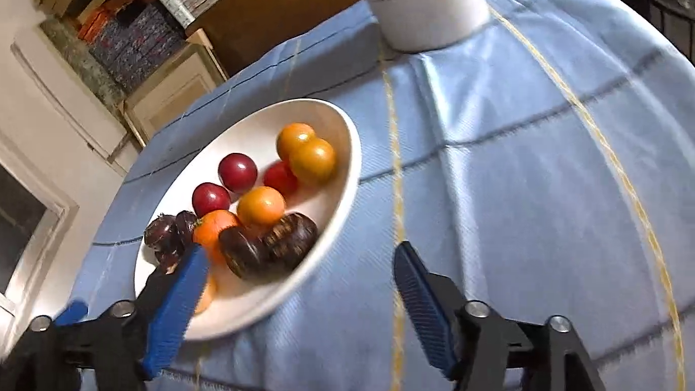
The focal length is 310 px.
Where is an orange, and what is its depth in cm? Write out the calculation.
Location: (292, 134)
Opposite edges: (277, 151), (307, 125)
Span in pixels = √((307 − 277)² + (151 − 125)²) = 40 px
Actual span ≈ 3.5 cm
Distance = focal length × actual span / span in pixels = 310 × 3.5 / 40 = 27.1 cm
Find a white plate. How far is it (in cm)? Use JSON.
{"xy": [242, 302], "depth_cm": 21.5}
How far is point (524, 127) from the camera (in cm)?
18.0
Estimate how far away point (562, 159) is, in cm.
14.7
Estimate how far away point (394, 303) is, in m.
0.163
